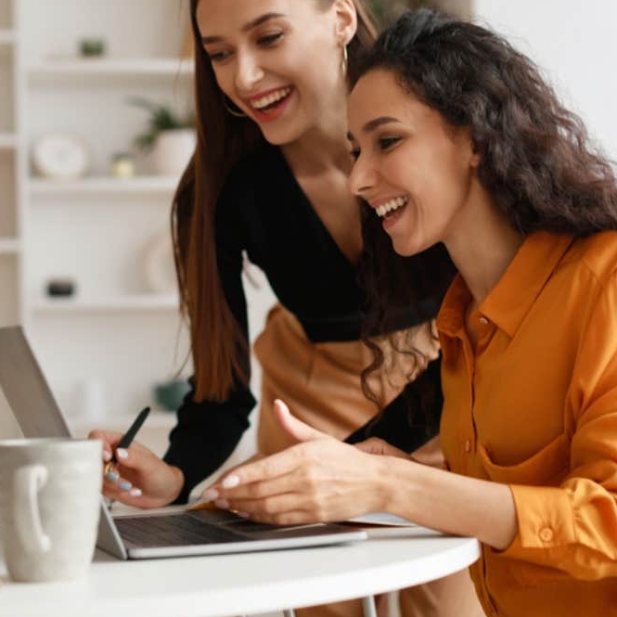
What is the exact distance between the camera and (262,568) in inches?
38.2

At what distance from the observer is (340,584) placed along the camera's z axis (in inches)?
36.4

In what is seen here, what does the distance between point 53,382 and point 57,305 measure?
0.33 m

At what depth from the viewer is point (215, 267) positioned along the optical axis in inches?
75.6

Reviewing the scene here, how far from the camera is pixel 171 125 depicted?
13.5 feet

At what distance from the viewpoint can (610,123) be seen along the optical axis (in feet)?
9.92

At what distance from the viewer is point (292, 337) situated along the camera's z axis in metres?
2.11

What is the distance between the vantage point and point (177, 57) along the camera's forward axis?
4.25 m

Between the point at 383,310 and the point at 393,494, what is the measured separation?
602mm

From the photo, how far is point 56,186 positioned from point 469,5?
1519mm

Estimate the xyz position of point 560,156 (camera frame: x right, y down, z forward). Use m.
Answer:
(0.28, -0.17, 1.34)

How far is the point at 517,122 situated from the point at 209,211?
2.29 ft

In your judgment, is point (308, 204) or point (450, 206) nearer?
point (450, 206)

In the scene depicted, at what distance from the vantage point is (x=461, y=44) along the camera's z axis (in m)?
1.40

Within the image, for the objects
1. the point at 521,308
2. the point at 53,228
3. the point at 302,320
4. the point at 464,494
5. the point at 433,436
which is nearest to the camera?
the point at 464,494

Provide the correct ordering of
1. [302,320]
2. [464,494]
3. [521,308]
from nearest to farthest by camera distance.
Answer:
[464,494] < [521,308] < [302,320]

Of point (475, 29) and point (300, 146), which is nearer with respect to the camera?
point (475, 29)

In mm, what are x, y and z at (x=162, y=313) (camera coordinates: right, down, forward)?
(-500, 16, 4246)

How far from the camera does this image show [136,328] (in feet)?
14.0

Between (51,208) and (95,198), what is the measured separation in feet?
0.50

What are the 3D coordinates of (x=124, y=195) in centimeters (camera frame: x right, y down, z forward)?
(-63, -39, 423)

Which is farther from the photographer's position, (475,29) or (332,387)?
(332,387)

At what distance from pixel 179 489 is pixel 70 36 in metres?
3.04
